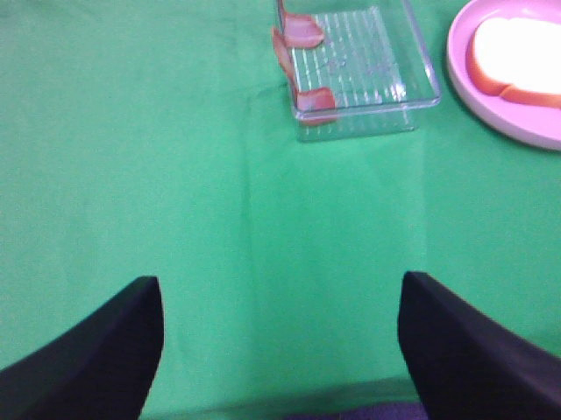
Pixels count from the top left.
[request] can u tell if the plate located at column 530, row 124 is left or right of gripper
[a] right
[b] left
[reply] a
[request] how far forward along the gripper's pointing direction is the plate relative to the finger tips
[a] 0.312 m
[b] 0.204 m
[reply] a
